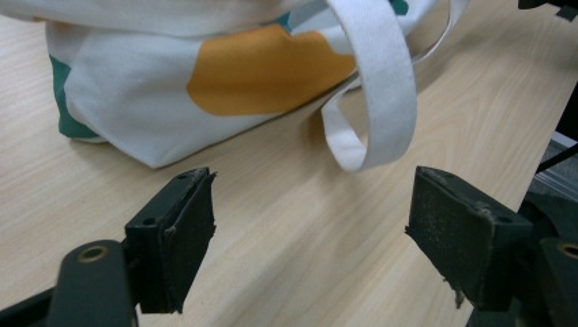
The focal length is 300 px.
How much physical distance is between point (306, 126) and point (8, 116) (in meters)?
0.198

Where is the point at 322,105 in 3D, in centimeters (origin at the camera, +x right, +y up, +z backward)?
(2.6, 4.6, -23.2)

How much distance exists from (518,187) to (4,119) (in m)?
0.347

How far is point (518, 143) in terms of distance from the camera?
0.757 ft

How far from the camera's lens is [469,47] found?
0.318 meters

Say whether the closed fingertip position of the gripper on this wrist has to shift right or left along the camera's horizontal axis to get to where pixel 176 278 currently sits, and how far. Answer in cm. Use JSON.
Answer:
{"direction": "left", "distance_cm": 3.6}

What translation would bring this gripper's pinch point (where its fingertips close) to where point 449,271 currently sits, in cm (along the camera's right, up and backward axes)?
(3.3, -2.2, 3.5)

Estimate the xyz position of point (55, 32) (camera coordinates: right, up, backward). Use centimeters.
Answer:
(-12.2, 6.8, -15.2)

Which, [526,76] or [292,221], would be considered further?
[526,76]

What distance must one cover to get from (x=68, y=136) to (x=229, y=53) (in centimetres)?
11.8

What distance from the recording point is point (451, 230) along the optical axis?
0.255 ft

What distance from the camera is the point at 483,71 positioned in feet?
0.950

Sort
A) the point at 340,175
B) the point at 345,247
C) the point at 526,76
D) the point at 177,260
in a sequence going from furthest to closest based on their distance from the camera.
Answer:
the point at 526,76 > the point at 340,175 > the point at 345,247 > the point at 177,260

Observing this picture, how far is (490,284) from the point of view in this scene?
2.66 inches

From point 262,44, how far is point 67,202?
0.441 feet

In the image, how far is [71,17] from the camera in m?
0.134

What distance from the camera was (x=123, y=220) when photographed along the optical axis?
0.515 ft

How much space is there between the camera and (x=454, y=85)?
27.0cm

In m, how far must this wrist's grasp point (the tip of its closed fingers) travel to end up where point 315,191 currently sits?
0.069

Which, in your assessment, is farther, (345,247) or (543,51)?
(543,51)

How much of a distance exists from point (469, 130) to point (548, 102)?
105mm

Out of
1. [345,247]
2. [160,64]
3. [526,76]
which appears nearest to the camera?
[160,64]

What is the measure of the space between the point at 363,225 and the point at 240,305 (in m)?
0.080

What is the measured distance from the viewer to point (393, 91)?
111 millimetres

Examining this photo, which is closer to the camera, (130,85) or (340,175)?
(130,85)

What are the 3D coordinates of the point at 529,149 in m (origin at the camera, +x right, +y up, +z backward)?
(0.187, 0.011, -0.228)

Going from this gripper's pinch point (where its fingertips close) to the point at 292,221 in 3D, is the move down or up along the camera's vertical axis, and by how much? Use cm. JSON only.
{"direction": "down", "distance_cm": 2.5}
